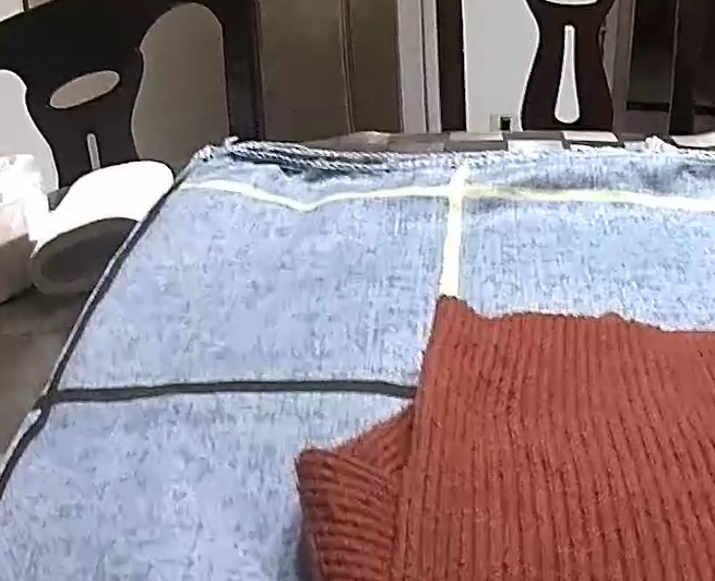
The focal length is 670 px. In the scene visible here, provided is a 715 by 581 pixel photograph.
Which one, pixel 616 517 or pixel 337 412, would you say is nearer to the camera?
pixel 616 517

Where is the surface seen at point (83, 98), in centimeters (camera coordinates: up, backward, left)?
(22.9, -70.1, 31.7)

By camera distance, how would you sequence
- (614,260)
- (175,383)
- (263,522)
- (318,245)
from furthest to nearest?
(318,245)
(614,260)
(175,383)
(263,522)

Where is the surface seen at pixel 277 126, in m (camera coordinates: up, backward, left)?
(0.259, -1.036, 0.133)

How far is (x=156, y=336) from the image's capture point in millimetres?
275

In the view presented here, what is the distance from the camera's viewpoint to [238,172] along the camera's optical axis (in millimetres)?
388

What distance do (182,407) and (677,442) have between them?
166 mm

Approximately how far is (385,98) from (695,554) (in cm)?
95.2

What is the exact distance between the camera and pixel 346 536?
15.3cm

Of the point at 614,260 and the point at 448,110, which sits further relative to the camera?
the point at 448,110

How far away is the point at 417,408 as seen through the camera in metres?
0.191

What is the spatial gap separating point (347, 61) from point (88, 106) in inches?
16.89

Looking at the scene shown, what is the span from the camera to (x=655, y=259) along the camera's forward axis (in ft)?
0.941

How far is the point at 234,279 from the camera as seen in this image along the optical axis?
0.309m

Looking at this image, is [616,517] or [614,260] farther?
[614,260]

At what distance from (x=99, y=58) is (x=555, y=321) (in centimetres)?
64.5

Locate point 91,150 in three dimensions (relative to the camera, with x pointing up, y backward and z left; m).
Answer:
(0.172, -0.718, 0.307)

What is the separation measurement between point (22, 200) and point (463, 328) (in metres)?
0.330

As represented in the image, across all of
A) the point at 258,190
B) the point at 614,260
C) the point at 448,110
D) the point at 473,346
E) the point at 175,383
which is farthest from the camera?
the point at 448,110

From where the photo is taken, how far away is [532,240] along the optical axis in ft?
1.018

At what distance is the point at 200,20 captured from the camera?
0.696m

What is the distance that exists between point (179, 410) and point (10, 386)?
13.7 centimetres

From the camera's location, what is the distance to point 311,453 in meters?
0.173
